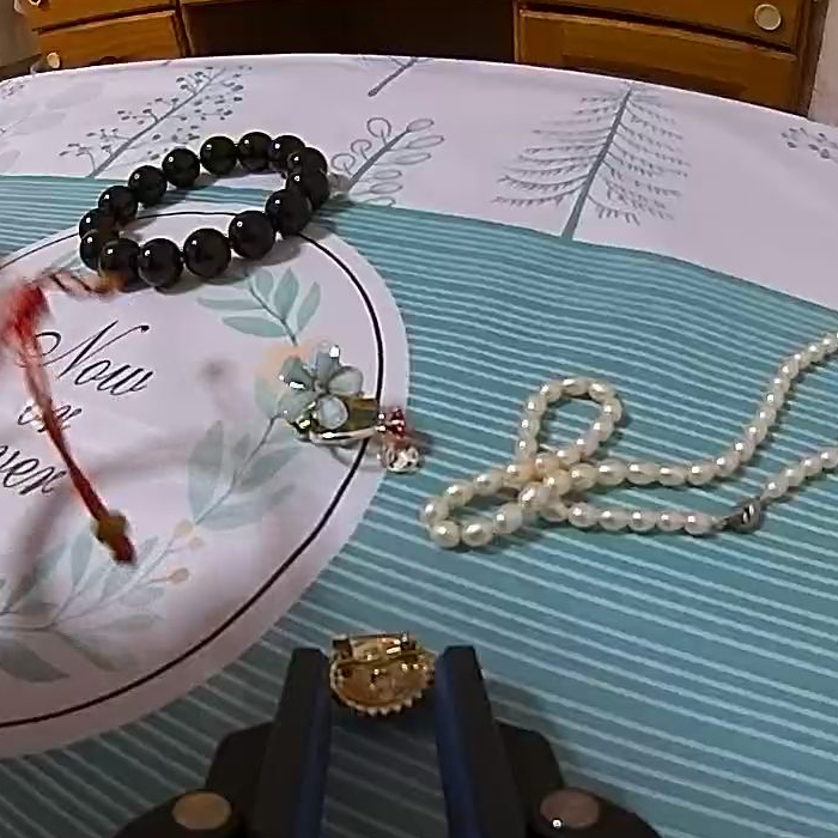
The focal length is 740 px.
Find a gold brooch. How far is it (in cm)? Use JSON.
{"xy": [380, 672], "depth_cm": 13.1}
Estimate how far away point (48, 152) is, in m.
0.319
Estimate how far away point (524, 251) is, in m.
0.213
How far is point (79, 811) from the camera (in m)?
0.123
